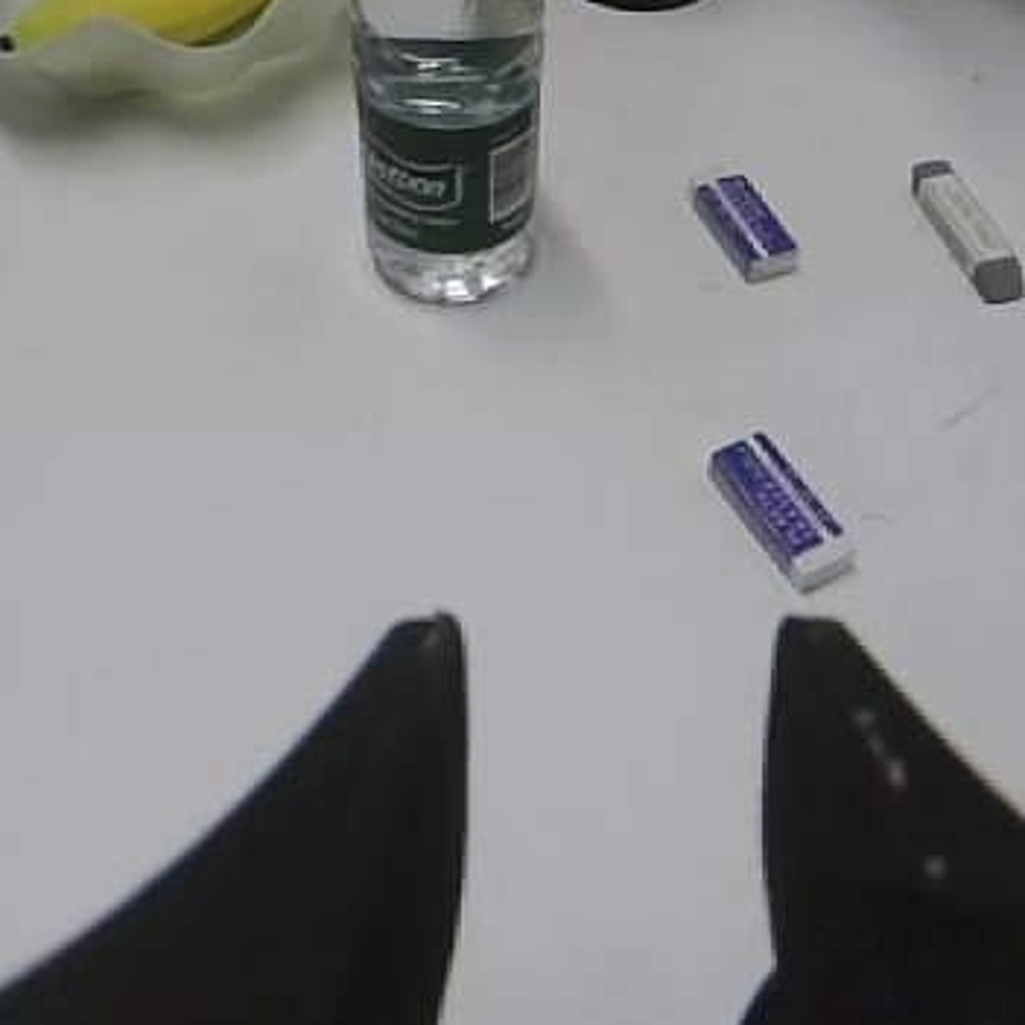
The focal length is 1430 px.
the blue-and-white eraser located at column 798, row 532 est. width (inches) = 0.9
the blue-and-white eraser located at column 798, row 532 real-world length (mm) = 51
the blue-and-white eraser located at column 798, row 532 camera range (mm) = 419
